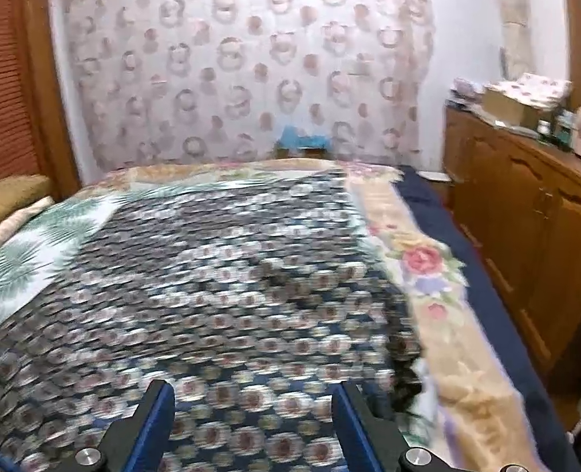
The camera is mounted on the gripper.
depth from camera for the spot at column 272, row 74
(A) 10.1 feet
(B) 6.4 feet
(B) 6.4 feet
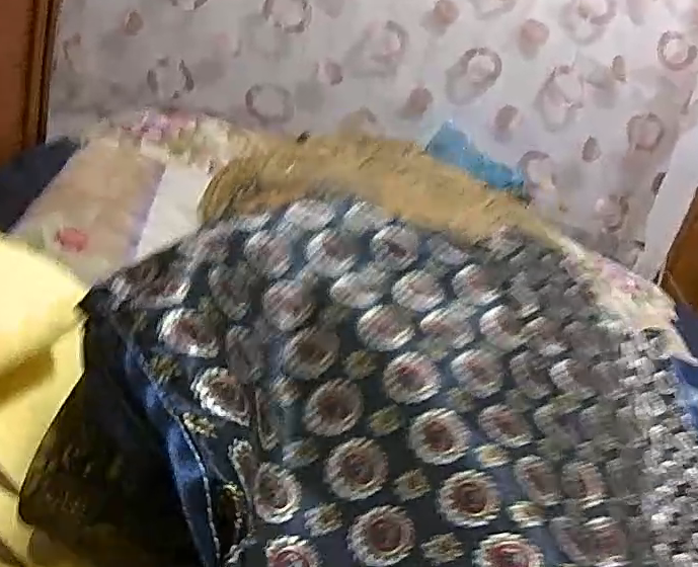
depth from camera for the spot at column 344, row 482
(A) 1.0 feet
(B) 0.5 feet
(B) 0.5 feet
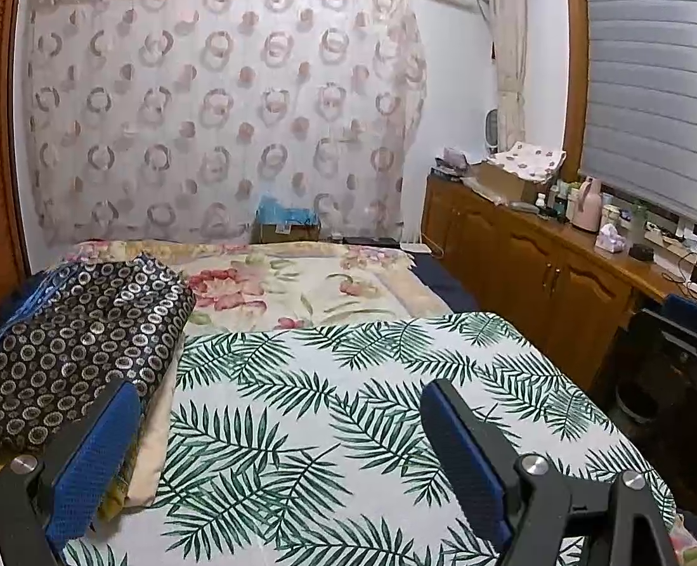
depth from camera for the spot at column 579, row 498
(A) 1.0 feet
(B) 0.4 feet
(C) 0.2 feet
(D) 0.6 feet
(C) 0.2 feet
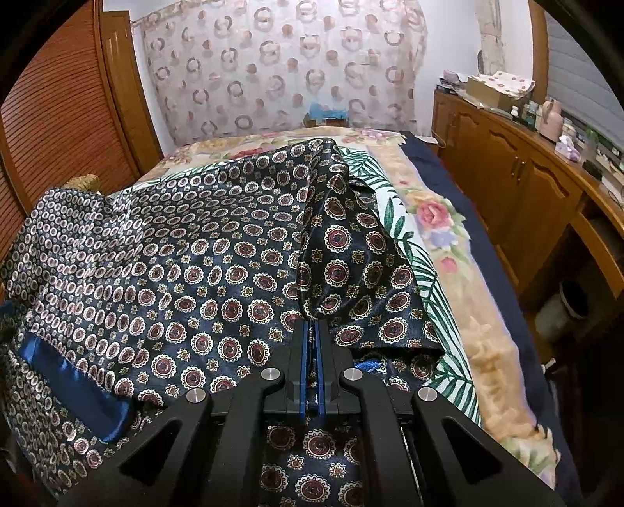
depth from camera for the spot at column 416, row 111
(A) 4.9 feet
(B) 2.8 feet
(A) 4.9 feet
